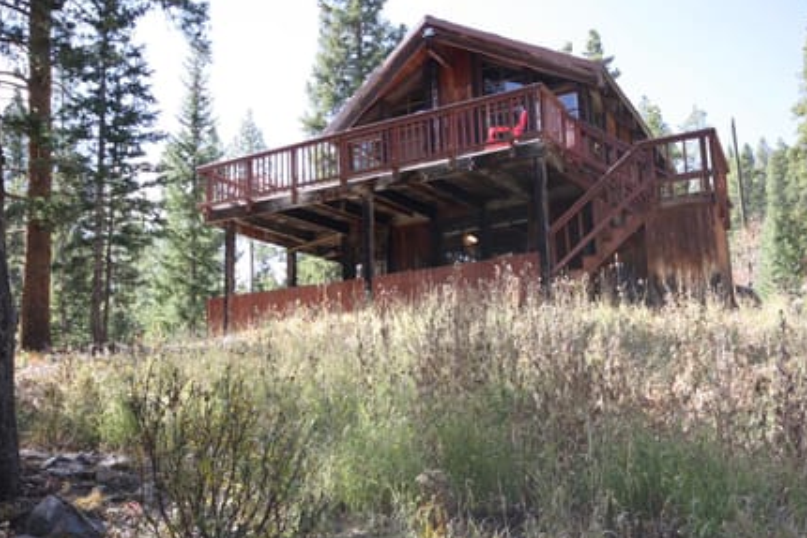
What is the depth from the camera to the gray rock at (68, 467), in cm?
417.4
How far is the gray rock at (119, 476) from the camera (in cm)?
397.9
